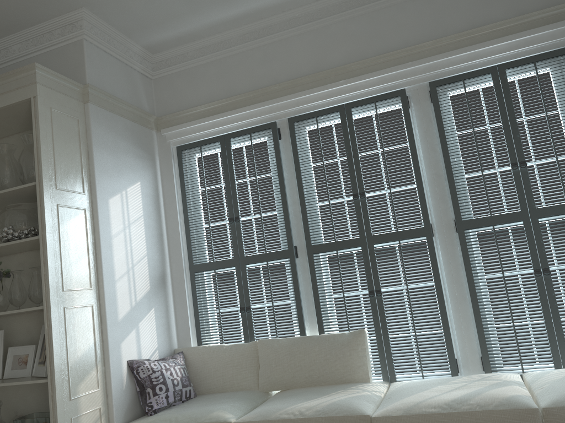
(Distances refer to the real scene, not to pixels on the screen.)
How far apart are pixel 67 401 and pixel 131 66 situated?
2465 millimetres

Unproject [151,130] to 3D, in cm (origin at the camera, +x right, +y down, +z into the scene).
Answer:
(-106, -65, 395)

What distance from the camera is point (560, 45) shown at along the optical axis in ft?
10.1

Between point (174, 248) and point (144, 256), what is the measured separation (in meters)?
0.35

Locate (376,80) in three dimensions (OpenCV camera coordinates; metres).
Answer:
(0.66, -0.93, 3.45)

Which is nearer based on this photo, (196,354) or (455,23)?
(455,23)

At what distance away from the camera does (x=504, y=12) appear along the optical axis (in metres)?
3.21

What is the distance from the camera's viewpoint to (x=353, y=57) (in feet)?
11.6

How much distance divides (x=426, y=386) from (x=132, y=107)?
9.17 ft

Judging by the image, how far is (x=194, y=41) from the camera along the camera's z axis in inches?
154

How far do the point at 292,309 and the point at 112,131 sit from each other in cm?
179

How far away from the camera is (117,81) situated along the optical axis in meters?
3.63

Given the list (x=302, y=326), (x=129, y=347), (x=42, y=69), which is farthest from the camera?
(x=302, y=326)

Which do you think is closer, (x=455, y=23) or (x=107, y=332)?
(x=107, y=332)

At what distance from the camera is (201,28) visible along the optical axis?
374 centimetres

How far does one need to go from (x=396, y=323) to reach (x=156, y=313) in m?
1.71

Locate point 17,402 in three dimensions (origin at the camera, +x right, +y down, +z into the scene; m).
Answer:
(-1.73, 1.25, 3.21)

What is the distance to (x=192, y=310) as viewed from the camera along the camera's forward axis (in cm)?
379

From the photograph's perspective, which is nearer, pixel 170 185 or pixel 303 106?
pixel 303 106

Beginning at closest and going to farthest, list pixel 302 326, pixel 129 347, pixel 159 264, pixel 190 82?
pixel 129 347
pixel 302 326
pixel 159 264
pixel 190 82

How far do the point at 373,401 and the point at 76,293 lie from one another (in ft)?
6.03

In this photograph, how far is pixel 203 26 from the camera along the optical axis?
12.2 ft

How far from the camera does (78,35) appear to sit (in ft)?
11.0
